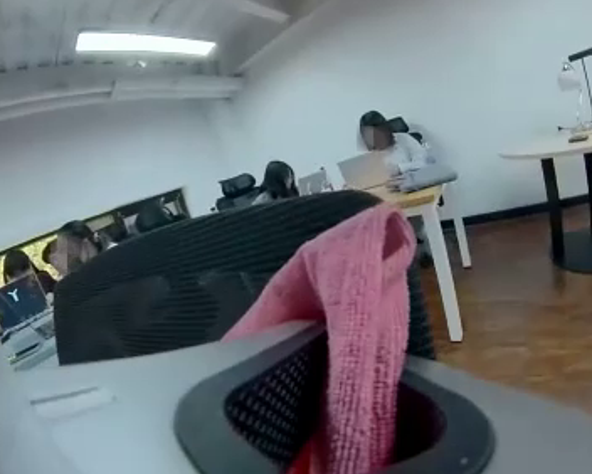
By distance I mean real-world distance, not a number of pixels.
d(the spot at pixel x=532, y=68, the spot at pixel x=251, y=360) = 2.4 m
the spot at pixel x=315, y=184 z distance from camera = 1.5 m
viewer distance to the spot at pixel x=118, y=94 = 2.1 m
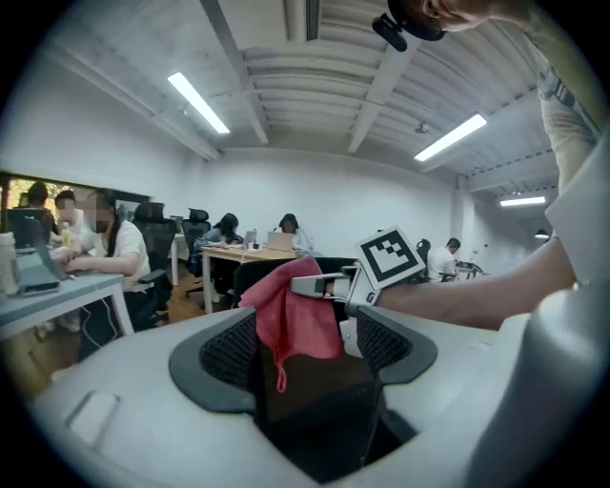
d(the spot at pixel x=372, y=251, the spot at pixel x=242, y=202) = 2.8 m
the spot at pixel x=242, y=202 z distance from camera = 2.6 m
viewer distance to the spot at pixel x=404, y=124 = 1.6 m
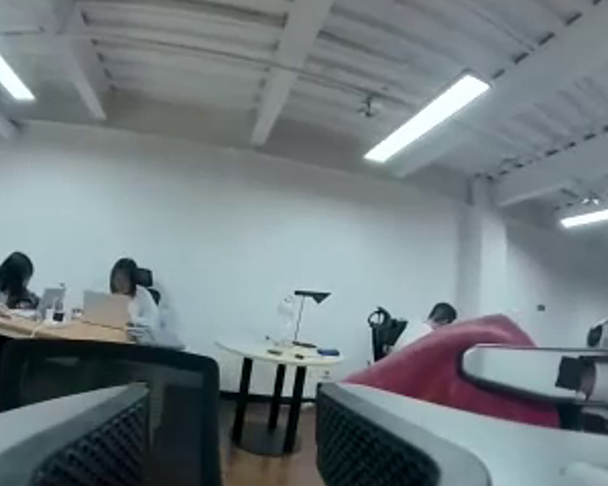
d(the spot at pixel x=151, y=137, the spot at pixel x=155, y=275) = 1.4 m
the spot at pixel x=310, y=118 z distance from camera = 3.1 m
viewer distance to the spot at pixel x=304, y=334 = 3.0 m
